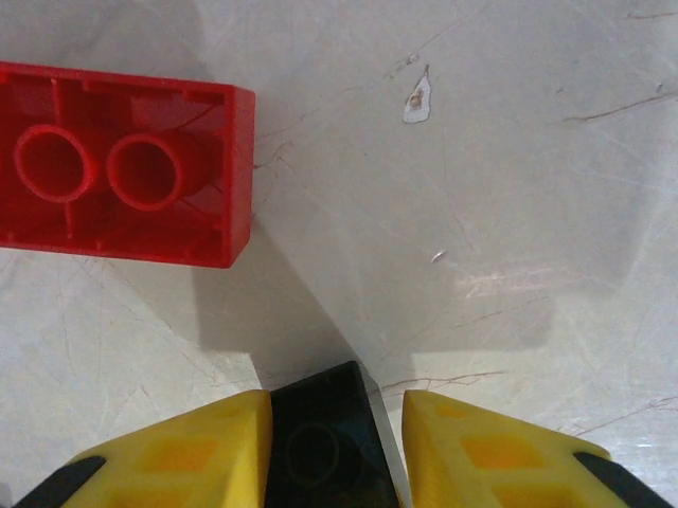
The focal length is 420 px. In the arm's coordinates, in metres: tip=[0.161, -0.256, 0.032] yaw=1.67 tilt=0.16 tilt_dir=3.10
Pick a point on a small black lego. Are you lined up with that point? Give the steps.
Small black lego: at (324, 440)
Spot straight below the gripper: (336, 412)
Gap right in the image: about -0.003 m
Gap up in the image: about 0.001 m
Image right, in the arm's axes = (cos(yaw), sin(yaw)) = (cos(1.67), sin(1.67)) = (-0.099, 0.995)
Image up, in the arm's axes = (-sin(yaw), cos(yaw)) = (-0.995, -0.099)
Move = gap right * image right + gap up * image up = -0.003 * (-0.099, 0.995) + 0.001 * (-0.995, -0.099) = (-0.001, -0.003) m
Goal = tip + move = (0.161, -0.256) + (-0.001, -0.003) = (0.160, -0.259) m
Length of the move = sqrt((-0.001)^2 + (-0.003)^2) = 0.003 m
Lined up (within 0.02 m)? 0.003 < 0.02, so yes
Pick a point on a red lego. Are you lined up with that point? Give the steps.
Red lego: at (123, 168)
Spot straight below the gripper: (336, 412)
Gap right in the image: about -0.037 m
Gap up in the image: about 0.054 m
Image right, in the arm's axes = (cos(yaw), sin(yaw)) = (cos(1.67), sin(1.67)) = (-0.099, 0.995)
Image up, in the arm's axes = (-sin(yaw), cos(yaw)) = (-0.995, -0.099)
Move = gap right * image right + gap up * image up = -0.037 * (-0.099, 0.995) + 0.054 * (-0.995, -0.099) = (-0.050, -0.042) m
Goal = tip + move = (0.161, -0.256) + (-0.050, -0.042) = (0.111, -0.298) m
Length of the move = sqrt((-0.050)^2 + (-0.042)^2) = 0.065 m
Lined up (within 0.02 m)? 0.065 >= 0.02, so no
